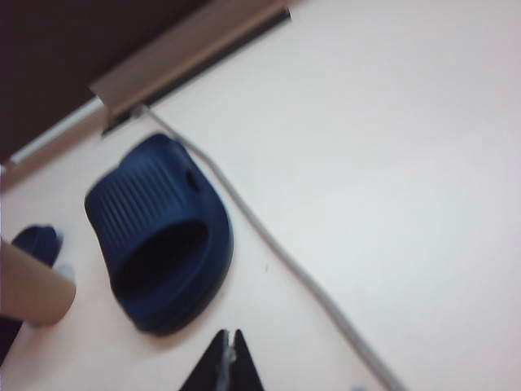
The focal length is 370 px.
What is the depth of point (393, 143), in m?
0.29
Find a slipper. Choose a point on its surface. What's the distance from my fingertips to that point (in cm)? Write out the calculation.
Where the fingertips would meet: at (230, 338), depth: about 9.6 cm
Slipper: at (158, 217), depth: about 29.9 cm
Ahead = object depth - fingertip depth = 29.9 - 9.6 = 20.3 cm
Right of the fingertips: about -7.7 cm
Down from the fingertips: about -1.8 cm
Straight-line distance = sqrt(ahead^2 + right^2 + down^2) = sqrt(20.3^2 + (-7.7)^2 + (-1.8)^2) = 21.8 cm
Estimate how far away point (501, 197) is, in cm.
21.9
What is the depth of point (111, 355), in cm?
31.4
